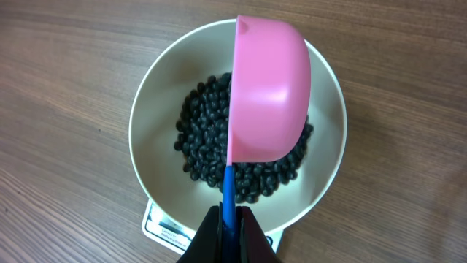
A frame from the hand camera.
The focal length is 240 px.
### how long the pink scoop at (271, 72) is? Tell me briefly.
0.066 m end to end.

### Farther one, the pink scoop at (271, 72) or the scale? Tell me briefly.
The scale lies farther out.

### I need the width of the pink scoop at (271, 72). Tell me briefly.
Maybe 0.035 m.

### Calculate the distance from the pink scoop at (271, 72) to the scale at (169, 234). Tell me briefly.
Estimated: 0.234 m.

